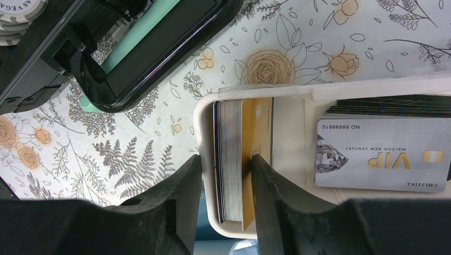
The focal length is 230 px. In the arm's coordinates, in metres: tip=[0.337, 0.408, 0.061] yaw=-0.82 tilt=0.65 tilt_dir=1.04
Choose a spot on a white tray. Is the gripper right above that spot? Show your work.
White tray: at (295, 129)
Going straight down, the gripper lands at: (226, 158)
Error right in the picture ≈ 0.046 m
Error up in the picture ≈ 0.009 m
Picture right, in the arm's axes = (cos(yaw), sin(yaw)) = (cos(-0.82), sin(-0.82)) = (0.682, -0.731)
Picture up, in the arm's axes = (-sin(yaw), cos(yaw)) = (0.731, 0.682)
Move = error right * picture right + error up * picture up = 0.046 * (0.682, -0.731) + 0.009 * (0.731, 0.682) = (0.038, -0.027) m
Target = tip + move = (0.337, 0.408) + (0.038, -0.027) = (0.375, 0.381) m
Length of the move = sqrt(0.038^2 + (-0.027)^2) = 0.047 m
Lined up (within 0.02 m)? 0.047 >= 0.02, so no
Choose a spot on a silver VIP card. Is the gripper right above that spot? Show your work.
Silver VIP card: at (379, 153)
Going straight down, the gripper lands at: (226, 158)
Error right in the picture ≈ 0.104 m
Error up in the picture ≈ -0.003 m
Picture right, in the arm's axes = (cos(yaw), sin(yaw)) = (cos(-0.82), sin(-0.82)) = (0.682, -0.731)
Picture up, in the arm's axes = (-sin(yaw), cos(yaw)) = (0.731, 0.682)
Move = error right * picture right + error up * picture up = 0.104 * (0.682, -0.731) + (-0.003) * (0.731, 0.682) = (0.069, -0.078) m
Target = tip + move = (0.337, 0.408) + (0.069, -0.078) = (0.406, 0.330) m
Length of the move = sqrt(0.069^2 + (-0.078)^2) = 0.104 m
Lined up (within 0.02 m)? 0.104 >= 0.02, so no
